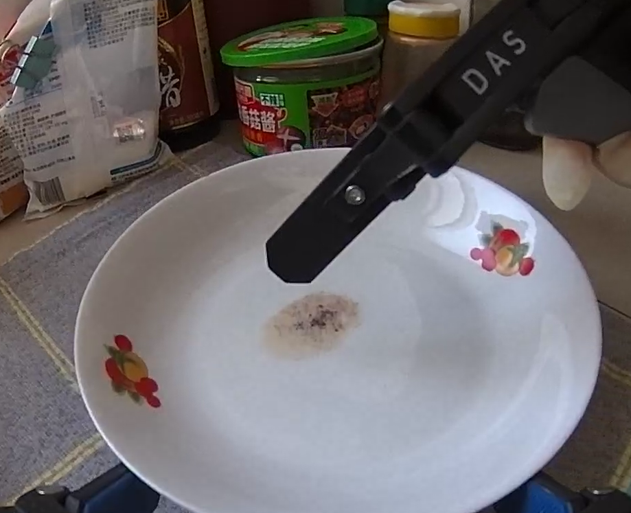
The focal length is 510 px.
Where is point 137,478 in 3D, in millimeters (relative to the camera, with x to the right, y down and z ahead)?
(-44, 53, 111)

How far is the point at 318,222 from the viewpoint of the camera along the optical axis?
141 millimetres

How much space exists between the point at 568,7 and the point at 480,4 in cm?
21.4

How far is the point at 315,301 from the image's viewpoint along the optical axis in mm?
199

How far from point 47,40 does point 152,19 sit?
0.066 meters

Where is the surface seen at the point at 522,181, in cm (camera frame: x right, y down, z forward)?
(12.9, -5.0, 30.4)

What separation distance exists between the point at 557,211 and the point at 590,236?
0.091 ft

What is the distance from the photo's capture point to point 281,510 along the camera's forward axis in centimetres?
11.0

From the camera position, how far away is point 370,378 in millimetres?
169

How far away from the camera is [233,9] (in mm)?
346

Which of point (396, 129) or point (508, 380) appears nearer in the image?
point (396, 129)

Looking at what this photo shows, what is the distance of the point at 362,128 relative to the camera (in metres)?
0.321

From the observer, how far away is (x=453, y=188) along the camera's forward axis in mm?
202

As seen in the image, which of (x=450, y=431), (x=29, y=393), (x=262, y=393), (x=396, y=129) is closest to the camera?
(x=396, y=129)

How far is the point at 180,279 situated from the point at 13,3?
30.4 cm

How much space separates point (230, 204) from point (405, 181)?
10.4cm

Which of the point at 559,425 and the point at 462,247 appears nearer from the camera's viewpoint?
the point at 559,425

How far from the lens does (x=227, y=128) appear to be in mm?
381

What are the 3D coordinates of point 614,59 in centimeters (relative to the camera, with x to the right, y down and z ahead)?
(10.2, -7.3, 14.8)

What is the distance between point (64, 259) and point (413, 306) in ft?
0.633

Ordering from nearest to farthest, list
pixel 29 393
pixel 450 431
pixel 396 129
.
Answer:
pixel 396 129 → pixel 450 431 → pixel 29 393

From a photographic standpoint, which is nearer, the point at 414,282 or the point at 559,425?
the point at 559,425

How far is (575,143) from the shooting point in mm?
167
